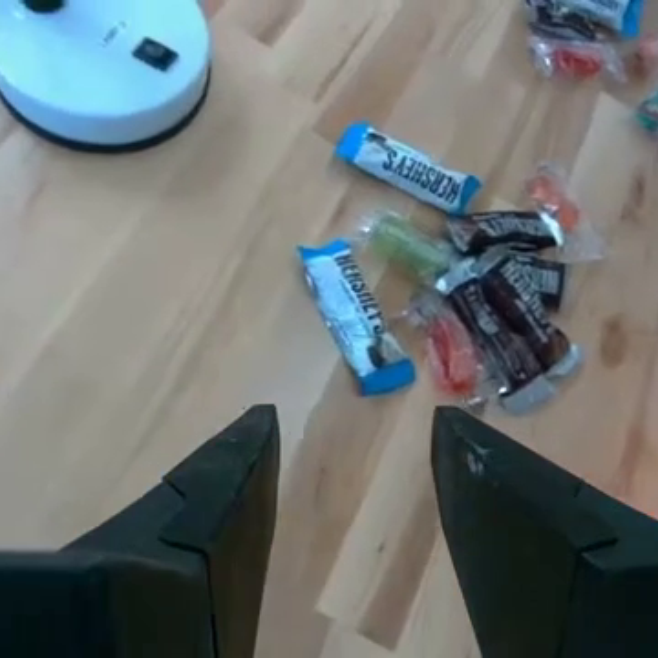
Counting only the direction the gripper points, the dark brown candy at pixel (516, 229) is ahead of the jaw tips by 27.8cm.
Relative to the end effector, the dark brown candy at pixel (516, 229) falls on the right.
